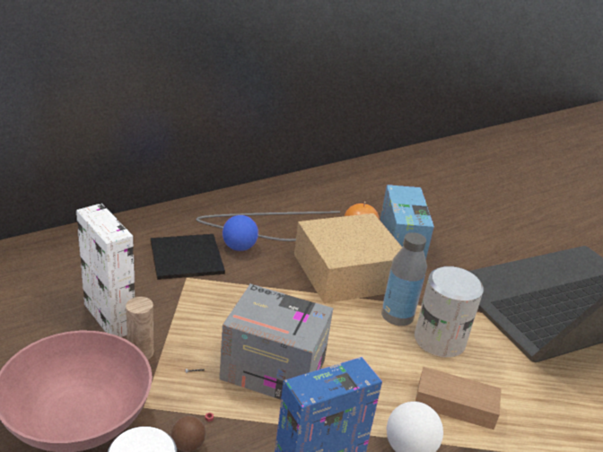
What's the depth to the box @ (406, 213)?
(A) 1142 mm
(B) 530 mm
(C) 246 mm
A
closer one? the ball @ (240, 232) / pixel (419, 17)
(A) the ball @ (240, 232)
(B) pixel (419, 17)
A
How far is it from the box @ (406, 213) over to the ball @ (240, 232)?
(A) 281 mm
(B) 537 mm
A
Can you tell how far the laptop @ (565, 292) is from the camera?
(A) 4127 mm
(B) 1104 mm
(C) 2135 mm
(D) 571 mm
B
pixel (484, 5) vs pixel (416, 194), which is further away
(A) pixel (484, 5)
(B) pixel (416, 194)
A
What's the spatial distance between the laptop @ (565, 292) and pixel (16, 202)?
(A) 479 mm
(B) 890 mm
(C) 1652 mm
B
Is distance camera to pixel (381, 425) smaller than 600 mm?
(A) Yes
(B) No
B
